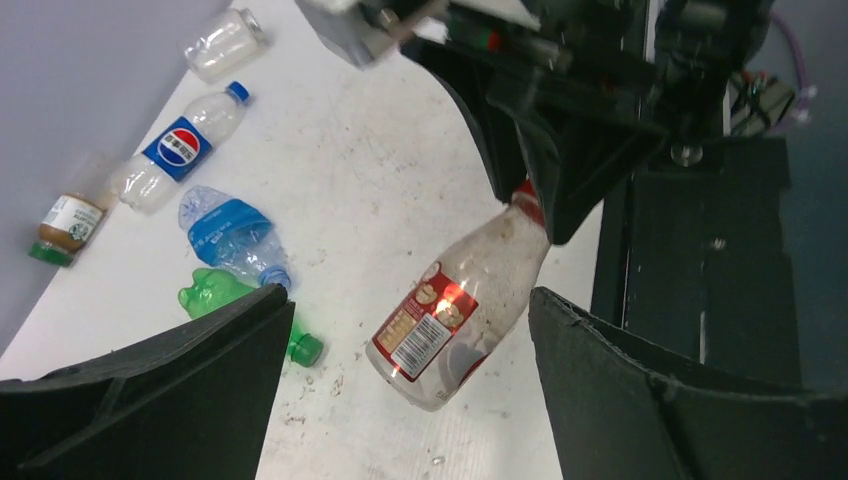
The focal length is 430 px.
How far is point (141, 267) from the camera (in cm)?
56.8
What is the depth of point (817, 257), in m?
0.379
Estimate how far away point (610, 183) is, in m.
0.220
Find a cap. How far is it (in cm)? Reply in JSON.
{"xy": [51, 255], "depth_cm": 57.3}
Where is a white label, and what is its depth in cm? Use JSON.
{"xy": [75, 217], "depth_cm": 58.6}
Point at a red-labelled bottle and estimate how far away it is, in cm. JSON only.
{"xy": [451, 320], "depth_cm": 22.9}
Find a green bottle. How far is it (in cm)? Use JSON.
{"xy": [216, 290], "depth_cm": 44.8}
